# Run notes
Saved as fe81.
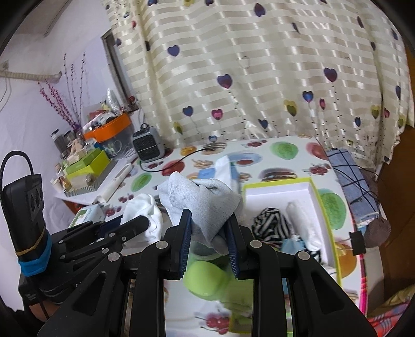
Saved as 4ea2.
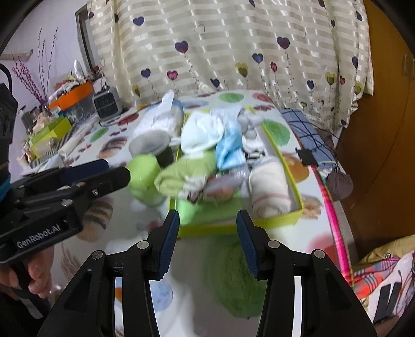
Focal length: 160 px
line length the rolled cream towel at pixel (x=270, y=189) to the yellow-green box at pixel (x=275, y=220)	3.4 centimeters
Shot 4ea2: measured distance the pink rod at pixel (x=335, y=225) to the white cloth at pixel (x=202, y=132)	22.3 centimeters
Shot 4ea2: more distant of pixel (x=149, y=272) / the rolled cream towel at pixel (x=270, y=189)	the rolled cream towel at pixel (x=270, y=189)
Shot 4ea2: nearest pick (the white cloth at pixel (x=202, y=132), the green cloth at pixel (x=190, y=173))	the green cloth
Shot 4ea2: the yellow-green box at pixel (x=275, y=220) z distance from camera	15.4 centimeters
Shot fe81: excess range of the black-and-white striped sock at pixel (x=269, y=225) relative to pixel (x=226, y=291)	8.4 centimeters
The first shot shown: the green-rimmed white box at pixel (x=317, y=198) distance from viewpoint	24.7 centimeters
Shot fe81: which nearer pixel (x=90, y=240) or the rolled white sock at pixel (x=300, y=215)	pixel (x=90, y=240)
